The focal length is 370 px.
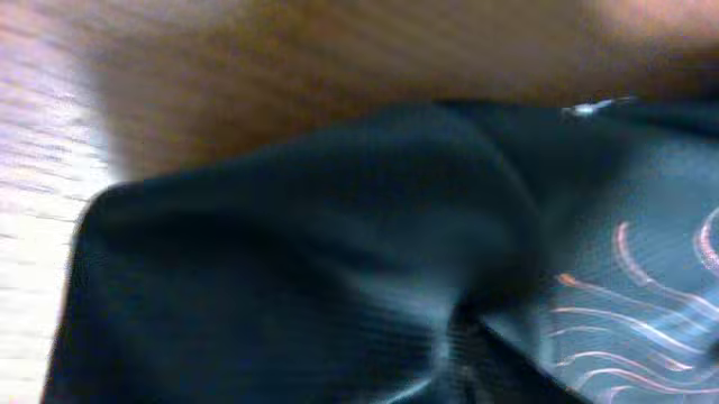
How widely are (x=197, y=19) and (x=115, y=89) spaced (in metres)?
0.019

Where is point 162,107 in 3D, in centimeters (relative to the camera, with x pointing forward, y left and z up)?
(6.6, 3.6, 1.7)

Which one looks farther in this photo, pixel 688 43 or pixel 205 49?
pixel 688 43

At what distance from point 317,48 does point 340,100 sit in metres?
0.010

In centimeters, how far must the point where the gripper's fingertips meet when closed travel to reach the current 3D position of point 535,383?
4.7

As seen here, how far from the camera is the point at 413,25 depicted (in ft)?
0.226

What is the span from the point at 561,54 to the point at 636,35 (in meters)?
0.019

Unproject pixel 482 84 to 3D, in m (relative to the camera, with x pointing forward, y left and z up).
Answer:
(0.077, -0.025, 0.025)

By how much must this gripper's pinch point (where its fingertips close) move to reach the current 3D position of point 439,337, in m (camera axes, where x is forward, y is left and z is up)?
(0.007, -0.022, -0.004)

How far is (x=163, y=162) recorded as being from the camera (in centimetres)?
7.0

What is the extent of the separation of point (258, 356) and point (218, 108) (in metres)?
0.054

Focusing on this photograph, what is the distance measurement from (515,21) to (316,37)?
40 millimetres

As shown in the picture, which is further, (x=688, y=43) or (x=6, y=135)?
(x=688, y=43)

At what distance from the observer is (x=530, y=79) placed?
7.9cm

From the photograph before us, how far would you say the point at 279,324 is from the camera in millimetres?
88

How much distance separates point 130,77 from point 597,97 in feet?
0.322

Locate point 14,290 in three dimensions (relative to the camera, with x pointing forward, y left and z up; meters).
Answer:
(0.075, 0.072, -0.018)

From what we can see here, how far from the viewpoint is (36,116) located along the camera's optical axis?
0.203 feet

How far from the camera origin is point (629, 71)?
84 millimetres

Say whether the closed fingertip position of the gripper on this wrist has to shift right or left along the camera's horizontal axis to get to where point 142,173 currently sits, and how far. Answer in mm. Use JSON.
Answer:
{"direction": "left", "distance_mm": 42}

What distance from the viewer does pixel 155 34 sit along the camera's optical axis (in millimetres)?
60

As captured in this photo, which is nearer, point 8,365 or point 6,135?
point 6,135

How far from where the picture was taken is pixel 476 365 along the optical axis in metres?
0.073

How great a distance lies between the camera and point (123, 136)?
6.6 cm
